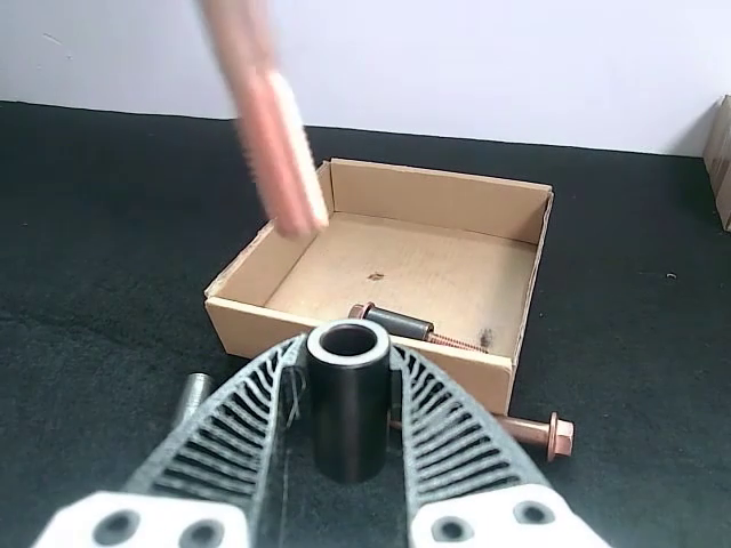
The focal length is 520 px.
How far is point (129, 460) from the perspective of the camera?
0.257 metres

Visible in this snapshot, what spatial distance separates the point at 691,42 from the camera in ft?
1.230

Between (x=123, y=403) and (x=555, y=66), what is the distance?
0.393 m

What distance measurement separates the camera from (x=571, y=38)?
0.399 meters

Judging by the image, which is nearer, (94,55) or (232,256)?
(232,256)

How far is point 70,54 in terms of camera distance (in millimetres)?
560

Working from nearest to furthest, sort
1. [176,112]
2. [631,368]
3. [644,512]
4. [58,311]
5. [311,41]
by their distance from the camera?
[644,512] < [631,368] < [58,311] < [311,41] < [176,112]

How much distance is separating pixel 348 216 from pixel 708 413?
0.256m

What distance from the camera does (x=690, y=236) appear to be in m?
0.351

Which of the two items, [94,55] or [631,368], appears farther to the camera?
[94,55]

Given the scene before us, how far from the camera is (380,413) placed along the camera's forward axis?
0.123 metres

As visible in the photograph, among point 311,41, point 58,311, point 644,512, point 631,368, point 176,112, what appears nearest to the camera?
point 644,512

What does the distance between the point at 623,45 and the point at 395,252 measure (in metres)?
0.235

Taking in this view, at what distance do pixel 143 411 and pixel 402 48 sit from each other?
347 mm

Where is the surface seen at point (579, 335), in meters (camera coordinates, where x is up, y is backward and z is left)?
(-0.038, -0.293, -0.124)

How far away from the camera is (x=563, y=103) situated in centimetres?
43.2

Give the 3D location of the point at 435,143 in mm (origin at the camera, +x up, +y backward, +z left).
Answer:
(118, -495, -73)

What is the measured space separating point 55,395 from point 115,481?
80 mm

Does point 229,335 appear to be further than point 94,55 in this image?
No

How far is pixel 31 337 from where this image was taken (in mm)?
337

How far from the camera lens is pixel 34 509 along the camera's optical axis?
0.240 meters

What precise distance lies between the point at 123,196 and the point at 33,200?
3.58 inches

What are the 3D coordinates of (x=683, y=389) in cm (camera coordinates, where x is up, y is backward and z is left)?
(-6.1, -25.7, -16.0)
